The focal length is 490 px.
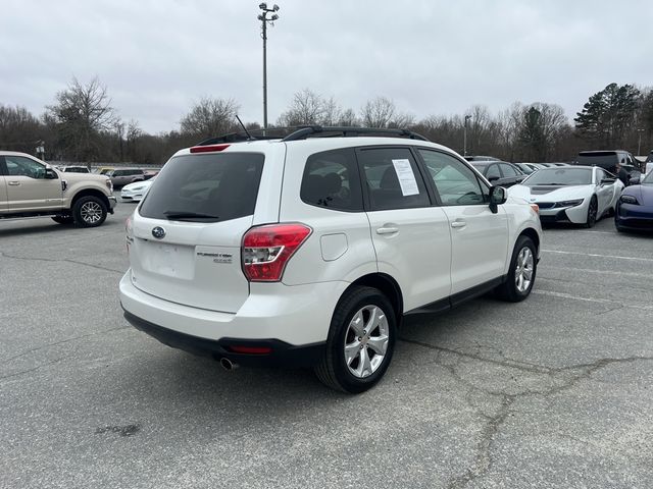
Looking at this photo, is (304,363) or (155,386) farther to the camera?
(155,386)

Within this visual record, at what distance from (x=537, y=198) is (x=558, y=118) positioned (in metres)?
71.0

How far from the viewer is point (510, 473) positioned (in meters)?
2.53

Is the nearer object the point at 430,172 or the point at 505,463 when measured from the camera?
the point at 505,463

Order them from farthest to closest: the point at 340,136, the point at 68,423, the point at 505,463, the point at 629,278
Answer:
the point at 629,278 > the point at 340,136 > the point at 68,423 > the point at 505,463

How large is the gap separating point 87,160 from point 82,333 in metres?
47.5

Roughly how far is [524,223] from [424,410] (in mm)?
2892

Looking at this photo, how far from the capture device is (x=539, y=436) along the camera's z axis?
2.85 metres

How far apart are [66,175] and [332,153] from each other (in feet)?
36.6

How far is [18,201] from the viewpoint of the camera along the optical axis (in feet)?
37.4

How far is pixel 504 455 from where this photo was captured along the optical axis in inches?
105

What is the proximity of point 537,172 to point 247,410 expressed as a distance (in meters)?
11.0

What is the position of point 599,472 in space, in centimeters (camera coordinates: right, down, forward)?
(139, 116, 252)

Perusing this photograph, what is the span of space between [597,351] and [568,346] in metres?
0.21

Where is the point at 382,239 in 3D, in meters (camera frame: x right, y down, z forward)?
(0.38, -0.03, 3.40)

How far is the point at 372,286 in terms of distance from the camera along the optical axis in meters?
3.50

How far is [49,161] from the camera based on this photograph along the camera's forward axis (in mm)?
59656

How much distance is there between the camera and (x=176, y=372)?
383 centimetres

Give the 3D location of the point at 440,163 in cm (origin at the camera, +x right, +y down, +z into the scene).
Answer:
(100, -72, 435)

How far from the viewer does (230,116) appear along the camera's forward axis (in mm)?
48438

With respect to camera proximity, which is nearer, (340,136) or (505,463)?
(505,463)

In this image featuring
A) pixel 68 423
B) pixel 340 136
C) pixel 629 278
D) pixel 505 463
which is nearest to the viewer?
pixel 505 463

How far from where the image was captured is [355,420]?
308cm
